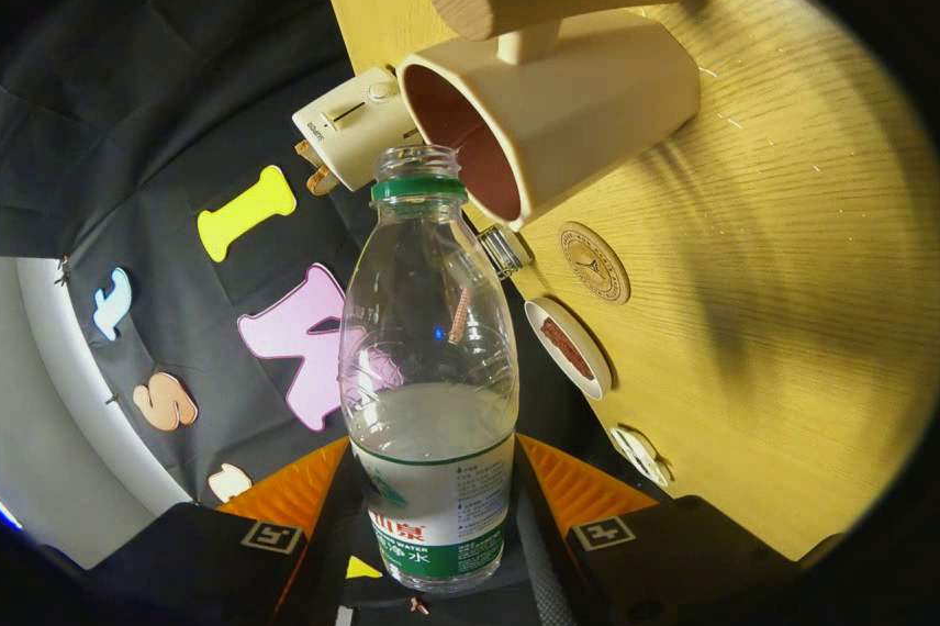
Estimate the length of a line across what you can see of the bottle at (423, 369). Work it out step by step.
Actual size ≈ 5.6 cm
Opposite edges: (339, 369), (517, 369)
Size in the image = 517 - 339 = 178 px
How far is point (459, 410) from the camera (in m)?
0.10
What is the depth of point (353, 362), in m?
0.10
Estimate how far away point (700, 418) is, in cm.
33.1
